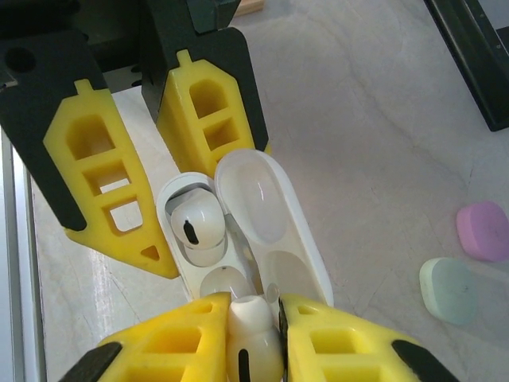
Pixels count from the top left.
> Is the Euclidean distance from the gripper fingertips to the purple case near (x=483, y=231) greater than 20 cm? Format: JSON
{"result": true}
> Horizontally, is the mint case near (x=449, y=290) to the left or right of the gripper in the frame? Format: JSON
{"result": "right"}
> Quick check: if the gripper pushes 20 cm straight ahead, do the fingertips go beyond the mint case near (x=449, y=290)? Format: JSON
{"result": true}
